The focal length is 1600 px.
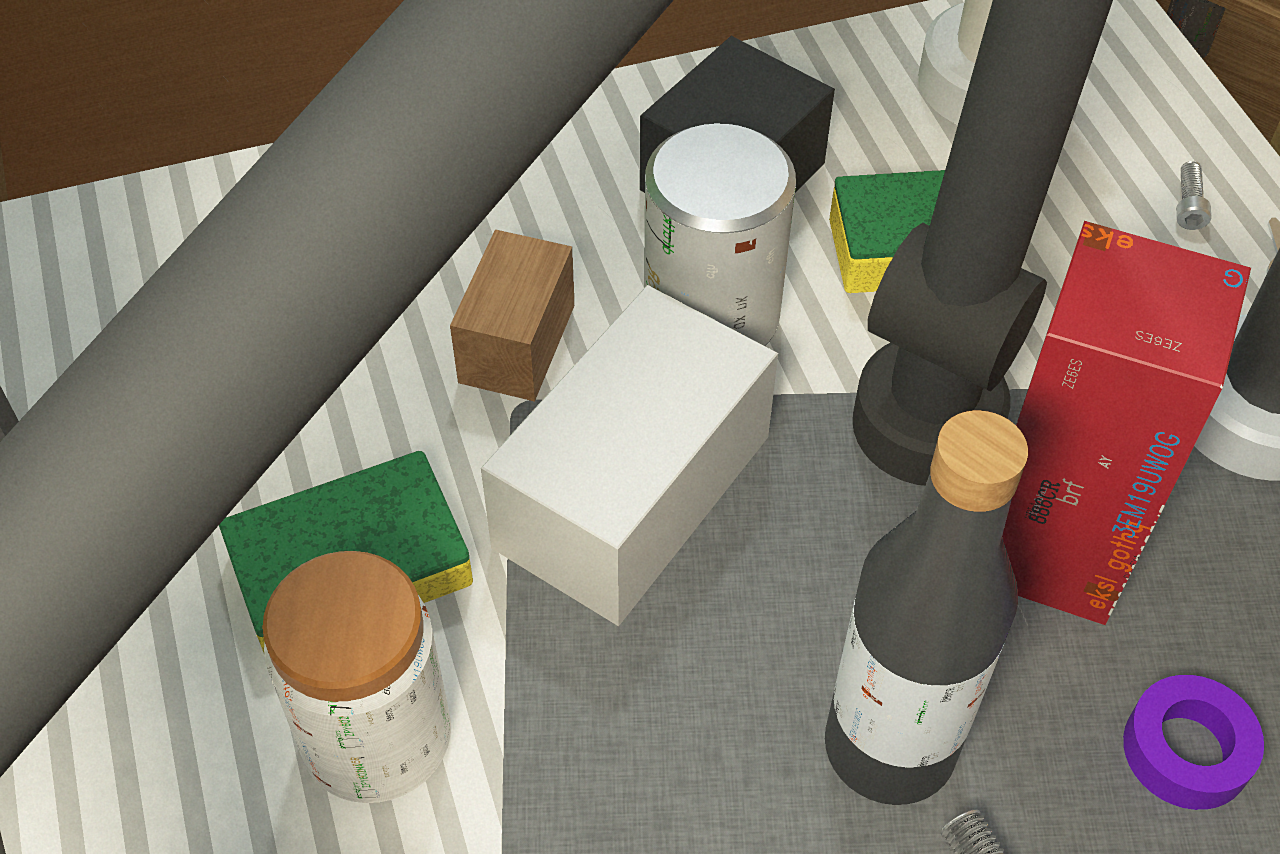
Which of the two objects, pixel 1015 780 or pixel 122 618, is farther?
pixel 1015 780

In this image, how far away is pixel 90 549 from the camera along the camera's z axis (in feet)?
1.012

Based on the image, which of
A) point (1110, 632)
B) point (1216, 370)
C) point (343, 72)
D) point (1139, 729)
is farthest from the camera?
point (1110, 632)

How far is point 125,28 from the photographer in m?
2.264

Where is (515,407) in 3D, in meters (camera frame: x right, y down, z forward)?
(-0.065, -0.010, 0.832)

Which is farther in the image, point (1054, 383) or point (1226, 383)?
point (1226, 383)

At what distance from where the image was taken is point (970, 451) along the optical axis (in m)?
0.534

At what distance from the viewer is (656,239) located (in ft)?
2.594

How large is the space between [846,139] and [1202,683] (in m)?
0.391

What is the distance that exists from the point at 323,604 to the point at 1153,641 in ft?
1.272

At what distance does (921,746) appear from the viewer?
25.80 inches

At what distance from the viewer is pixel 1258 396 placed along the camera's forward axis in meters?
0.785

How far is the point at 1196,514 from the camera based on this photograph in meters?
0.795

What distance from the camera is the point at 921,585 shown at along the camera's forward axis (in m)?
0.578

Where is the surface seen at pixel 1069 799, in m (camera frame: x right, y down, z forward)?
(0.190, 0.165, 0.706)

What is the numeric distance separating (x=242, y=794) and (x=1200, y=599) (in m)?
0.456

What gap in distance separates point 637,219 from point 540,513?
251 millimetres
